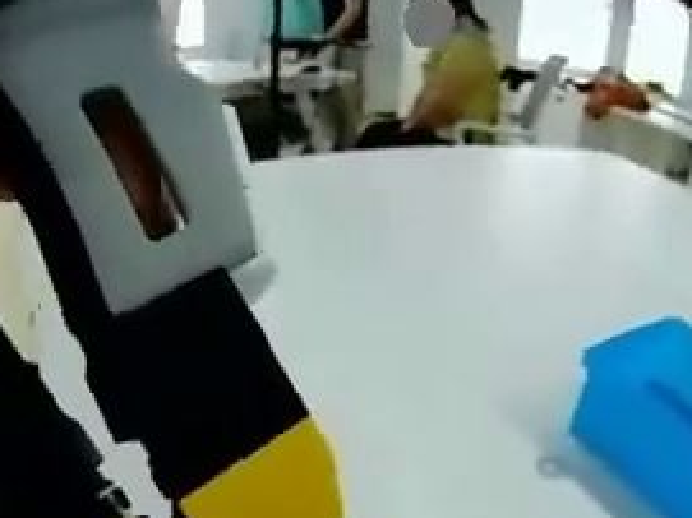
Between pixel x=488, y=159 and pixel x=598, y=118, how much farther out is the latter?
6.5 feet

Between pixel x=300, y=34 and pixel x=642, y=37, how much farther out is the latter?
11.2 feet

Between pixel x=667, y=404 and pixel x=688, y=223, how much farther out is the latter?
1.4 feet

What's the depth of pixel x=422, y=123 in this frame?
6.9 feet

Please give distance of pixel x=422, y=123 from pixel x=598, y=118.
4.6 feet

